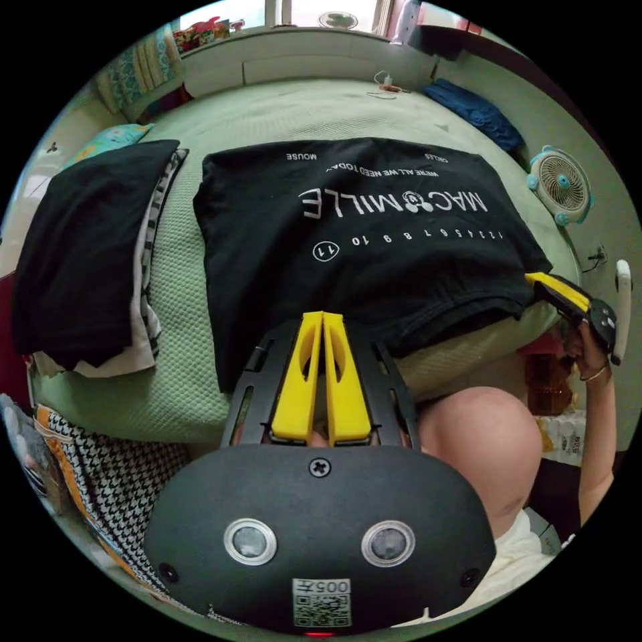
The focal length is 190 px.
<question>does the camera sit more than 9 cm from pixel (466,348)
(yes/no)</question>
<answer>yes</answer>
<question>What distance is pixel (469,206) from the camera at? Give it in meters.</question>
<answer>about 0.225 m</answer>
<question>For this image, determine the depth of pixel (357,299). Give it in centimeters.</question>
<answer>about 18.9 cm</answer>
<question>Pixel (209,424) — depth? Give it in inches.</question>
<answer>about 7.3 in</answer>
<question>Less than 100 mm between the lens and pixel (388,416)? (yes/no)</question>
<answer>yes</answer>
